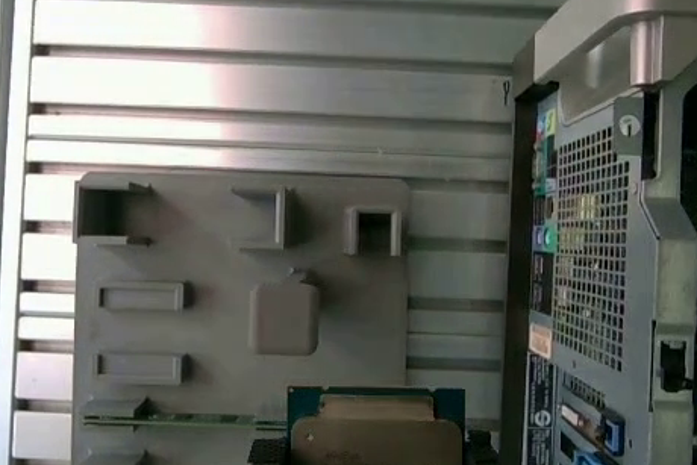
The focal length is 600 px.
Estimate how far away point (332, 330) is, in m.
0.395
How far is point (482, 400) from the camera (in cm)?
40.1
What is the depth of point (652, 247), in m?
0.235
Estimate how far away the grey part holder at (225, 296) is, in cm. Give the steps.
True size ≈ 21.7 cm
Opposite edges: (76, 330), (407, 334)
Size in pixels = √((407 - 76)² + (334 - 330)²) = 331 px
Depth = focal length × true size / size in pixels = 600 × 21.7 / 331 = 39.3 cm
